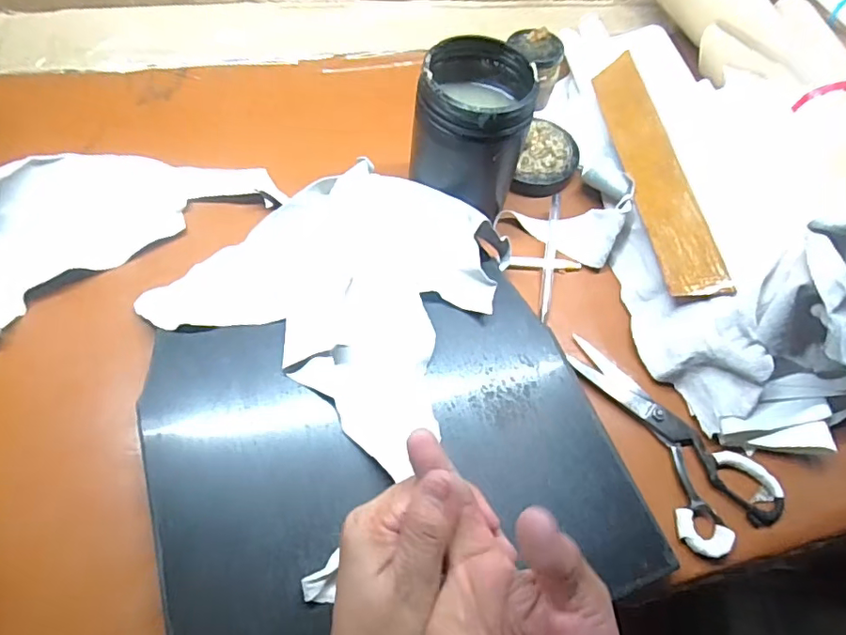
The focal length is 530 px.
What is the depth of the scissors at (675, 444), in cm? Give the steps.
Opposite edges: (566, 355), (784, 510)
Actual size across the view ≈ 21.4 cm
Size in pixels = sqrt((784 - 566)^2 + (510 - 355)^2) = 267 px
Distance = focal length * actual size / size in pixels = 530 * 21.4 / 267 = 42.5 cm
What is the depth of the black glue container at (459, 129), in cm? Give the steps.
Opposite edges: (495, 38), (444, 193)
Actual size across the view ≈ 13.9 cm
Size in pixels = sqrt((495 - 444)^2 + (193 - 38)^2) = 163 px
Distance = focal length * actual size / size in pixels = 530 * 13.9 / 163 = 45.2 cm
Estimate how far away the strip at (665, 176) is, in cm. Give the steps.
Opposite edges: (607, 66), (705, 297)
Actual size across the view ≈ 22.0 cm
Size in pixels = sqrt((705 - 607)^2 + (297 - 66)^2) = 251 px
Distance = focal length * actual size / size in pixels = 530 * 22.0 / 251 = 46.5 cm
